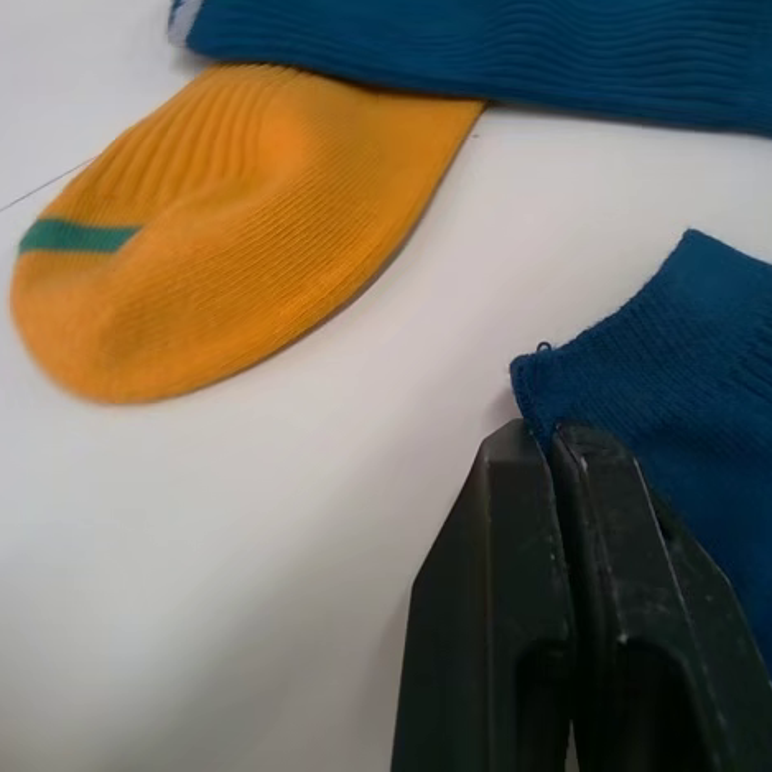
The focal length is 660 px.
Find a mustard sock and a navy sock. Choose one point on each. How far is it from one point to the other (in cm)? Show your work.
Mustard sock: at (241, 211), depth ≈ 12.9 cm
Navy sock: at (702, 55), depth ≈ 15.8 cm
Gap in the image plane ≈ 11.1 cm
Depth gap = 15.8 − 12.9 = 2.9 cm
Total distance = √(gap in the image plane² + depth gap²) = √(11.1² + 2.9²) = 11.5 cm
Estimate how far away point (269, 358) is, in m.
0.118
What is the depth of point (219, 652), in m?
0.088
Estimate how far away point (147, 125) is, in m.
0.152
